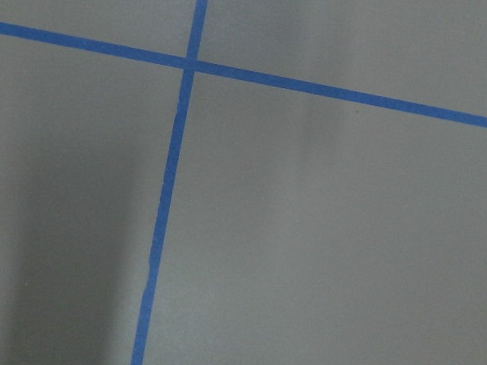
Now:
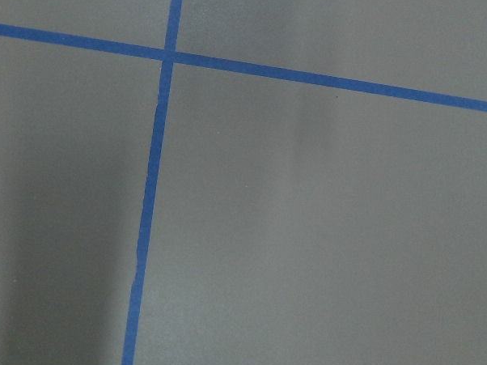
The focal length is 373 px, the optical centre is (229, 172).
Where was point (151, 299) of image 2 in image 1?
[162, 307]
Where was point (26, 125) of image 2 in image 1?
[44, 128]
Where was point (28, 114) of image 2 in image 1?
[47, 117]
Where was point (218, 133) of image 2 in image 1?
[235, 143]
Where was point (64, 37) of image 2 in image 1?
[86, 41]
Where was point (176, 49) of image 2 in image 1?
[198, 58]
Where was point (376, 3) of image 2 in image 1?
[399, 19]
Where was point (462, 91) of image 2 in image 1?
[481, 110]
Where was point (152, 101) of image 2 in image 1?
[171, 109]
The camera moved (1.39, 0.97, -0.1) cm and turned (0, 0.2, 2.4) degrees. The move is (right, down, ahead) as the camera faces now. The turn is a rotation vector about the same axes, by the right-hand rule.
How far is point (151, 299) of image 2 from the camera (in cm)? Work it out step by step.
Same point in image 1: (162, 307)
Lens distortion: small
With the camera's turn undone = (162, 307) rotated by (0, -0.2, -2.4) degrees = (166, 310)
Parallax in x = 166 − 151 = 15 px
Pixels from centre = 166 − 229 = -63 px
Depth = (focal length × move right − pixels from centre × move ahead) / parallax = (373 × 1.39 − (-63) × (-0.1)) / 15 = (518.47 − 6.3) / 15 = 512.17 / 15 = 34.1 cm
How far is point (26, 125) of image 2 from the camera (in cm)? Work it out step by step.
Same point in image 1: (44, 128)
Lens distortion: small
With the camera's turn undone = (44, 128) rotated by (0, -0.2, -2.4) degrees = (41, 136)
Parallax in x = 41 − 26 = 15 px
Pixels from centre = 41 − 229 = -188 px
Depth = (focal length × move right − pixels from centre × move ahead) / parallax = (373 × 1.39 − (-188) × (-0.1)) / 15 = (518.47 − 18.8) / 15 = 499.67 / 15 = 33.3 cm
